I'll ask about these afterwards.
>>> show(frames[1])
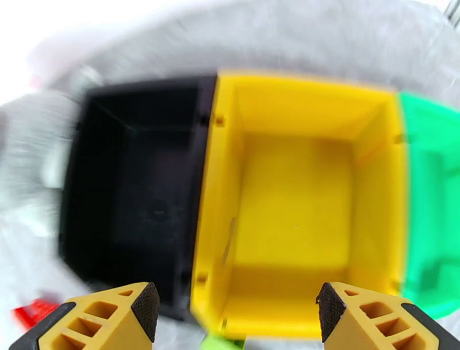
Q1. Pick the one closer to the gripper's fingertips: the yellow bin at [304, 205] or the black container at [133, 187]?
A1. yellow bin

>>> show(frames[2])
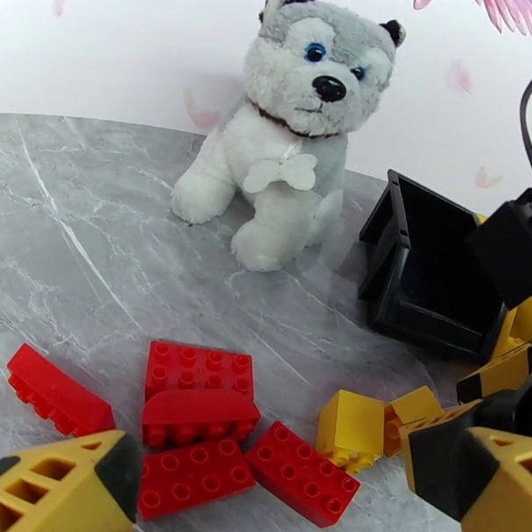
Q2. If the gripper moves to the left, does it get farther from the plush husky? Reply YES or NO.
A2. YES

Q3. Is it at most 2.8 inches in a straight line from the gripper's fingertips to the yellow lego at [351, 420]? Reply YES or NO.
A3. NO

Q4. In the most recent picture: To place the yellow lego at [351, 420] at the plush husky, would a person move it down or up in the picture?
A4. up

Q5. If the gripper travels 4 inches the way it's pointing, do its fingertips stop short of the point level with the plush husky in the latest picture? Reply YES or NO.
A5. YES

